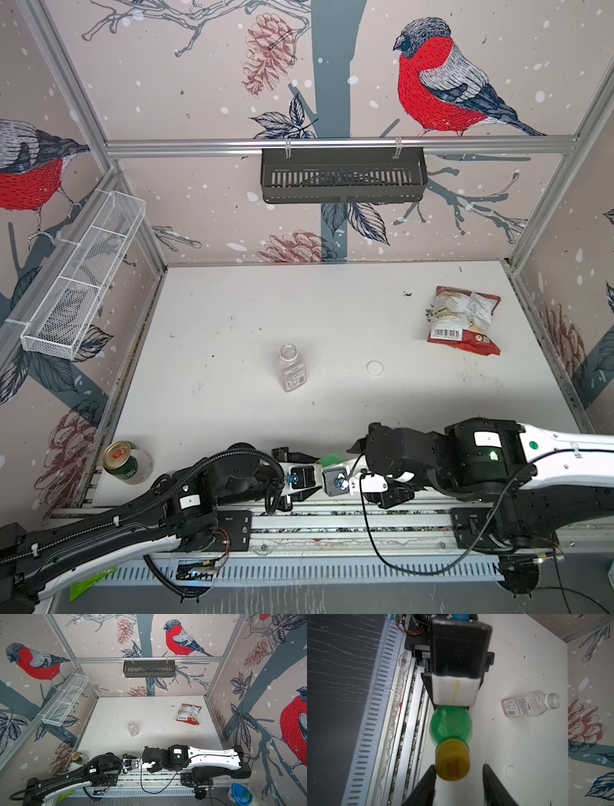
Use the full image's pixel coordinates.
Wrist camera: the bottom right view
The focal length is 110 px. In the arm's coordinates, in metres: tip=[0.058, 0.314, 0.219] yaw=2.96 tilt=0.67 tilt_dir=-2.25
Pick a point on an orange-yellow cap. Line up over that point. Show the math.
Orange-yellow cap: at (452, 763)
Spot straight below the gripper: (460, 770)
Offset right in the image ~ -0.009 m
Offset up in the image ~ 0.007 m
Image right, in the arm's axes = (cos(yaw), sin(yaw)) = (cos(2.96), sin(2.96)) = (-0.984, 0.181)
Image up, in the arm's axes = (-sin(yaw), cos(yaw)) = (-0.181, -0.984)
Move = offset right * image right + offset up * image up = -0.009 * (-0.984, 0.181) + 0.007 * (-0.181, -0.984) = (0.008, -0.009) m
New position = tip + move = (0.058, 0.314) + (0.008, -0.009) = (0.066, 0.305) m
Distance to move = sqrt(0.008**2 + (-0.009)**2) = 0.012 m
Lined up to begin with (within 0.02 m)? 0.012 < 0.02, so yes
